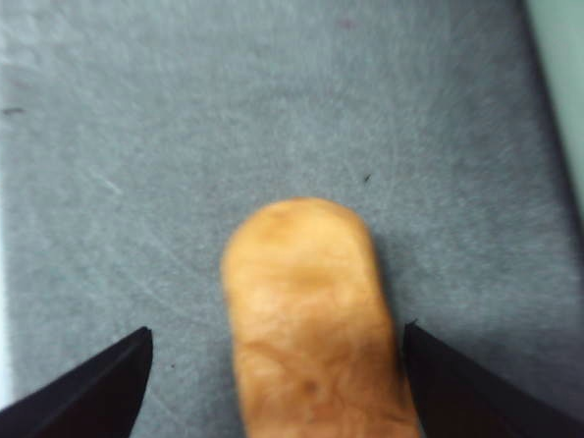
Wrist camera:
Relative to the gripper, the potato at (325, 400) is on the right.
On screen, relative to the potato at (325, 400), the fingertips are higher.
